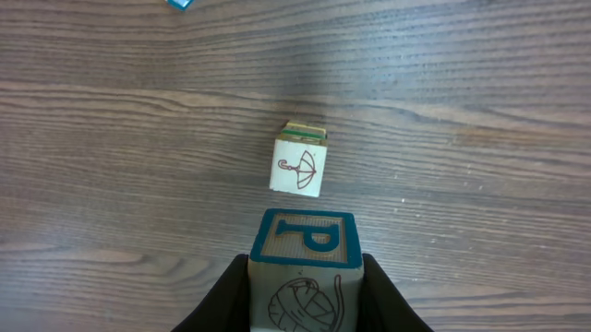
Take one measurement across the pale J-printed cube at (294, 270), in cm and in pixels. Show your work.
True size ≈ 3.0 cm
Opposite edges: (248, 270), (363, 270)
Size in pixels = 363 − 248 = 115 px
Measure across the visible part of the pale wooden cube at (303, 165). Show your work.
True size ≈ 2.9 cm
Opposite edges: (272, 161), (323, 169)
Size in pixels = √((323 − 272)² + (169 − 161)²) = 52 px
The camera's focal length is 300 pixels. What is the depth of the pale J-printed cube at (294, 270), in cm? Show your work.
Depth = focal length × true size / size in pixels = 300 × 3.0 / 115 = 7.8 cm
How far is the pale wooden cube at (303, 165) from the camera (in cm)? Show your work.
Depth = focal length × true size / size in pixels = 300 × 2.9 / 52 = 16.7 cm
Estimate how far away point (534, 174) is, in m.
0.250
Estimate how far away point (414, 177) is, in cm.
25.9
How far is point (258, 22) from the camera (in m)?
0.240
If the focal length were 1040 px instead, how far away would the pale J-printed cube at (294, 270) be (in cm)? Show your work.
Depth = focal length × true size / size in pixels = 1040 × 3.0 / 115 = 27.1 cm
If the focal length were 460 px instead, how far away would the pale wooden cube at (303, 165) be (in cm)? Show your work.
Depth = focal length × true size / size in pixels = 460 × 2.9 / 52 = 25.7 cm
